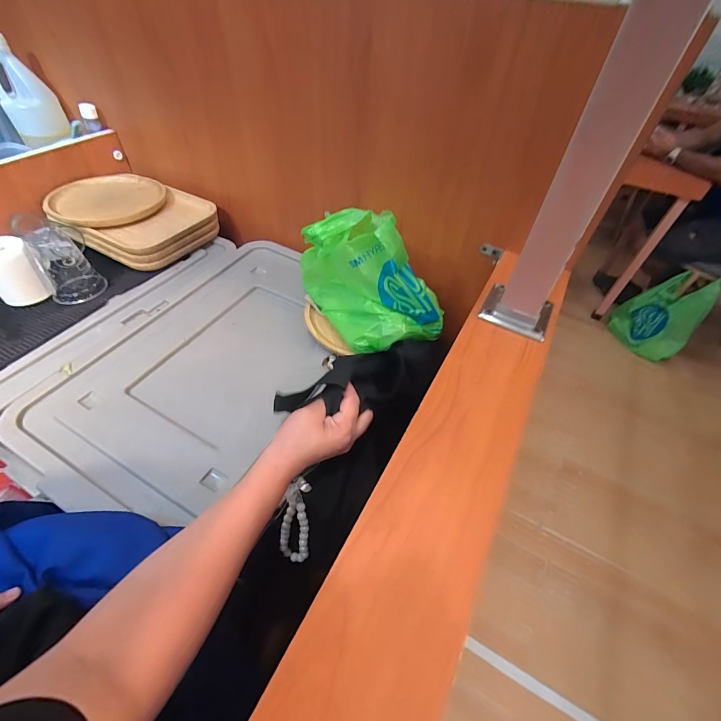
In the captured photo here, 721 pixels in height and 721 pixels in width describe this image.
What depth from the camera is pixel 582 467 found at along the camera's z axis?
135.8cm

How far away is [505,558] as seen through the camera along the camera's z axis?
110.2 centimetres

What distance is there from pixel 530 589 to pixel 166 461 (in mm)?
1092

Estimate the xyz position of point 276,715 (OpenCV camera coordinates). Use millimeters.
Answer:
(-55, 231, 231)

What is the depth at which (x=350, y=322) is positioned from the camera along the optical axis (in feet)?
2.03

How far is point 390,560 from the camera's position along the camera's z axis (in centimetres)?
29.1

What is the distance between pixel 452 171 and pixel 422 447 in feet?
1.58

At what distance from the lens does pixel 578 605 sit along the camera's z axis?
1.03 meters

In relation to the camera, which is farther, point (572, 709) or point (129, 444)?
point (572, 709)

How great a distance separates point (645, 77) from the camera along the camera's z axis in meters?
0.29

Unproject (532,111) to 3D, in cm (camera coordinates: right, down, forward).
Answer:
(24.3, -35.0, 50.1)

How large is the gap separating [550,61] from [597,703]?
1.37 metres

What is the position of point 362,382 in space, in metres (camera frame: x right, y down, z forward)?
(0.002, 0.027, 0.446)

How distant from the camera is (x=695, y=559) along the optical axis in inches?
44.89

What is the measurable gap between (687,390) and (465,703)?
1.51 meters

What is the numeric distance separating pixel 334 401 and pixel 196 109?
92.3cm

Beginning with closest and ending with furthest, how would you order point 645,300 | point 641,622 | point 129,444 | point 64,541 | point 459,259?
point 64,541, point 129,444, point 459,259, point 641,622, point 645,300

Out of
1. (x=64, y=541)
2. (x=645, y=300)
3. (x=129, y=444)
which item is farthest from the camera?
(x=645, y=300)

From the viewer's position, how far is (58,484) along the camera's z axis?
471mm

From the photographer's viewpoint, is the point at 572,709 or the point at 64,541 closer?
the point at 64,541

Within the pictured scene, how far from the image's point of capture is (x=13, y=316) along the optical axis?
68.3 centimetres

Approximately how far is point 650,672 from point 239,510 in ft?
4.13

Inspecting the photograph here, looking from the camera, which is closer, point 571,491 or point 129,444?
point 129,444
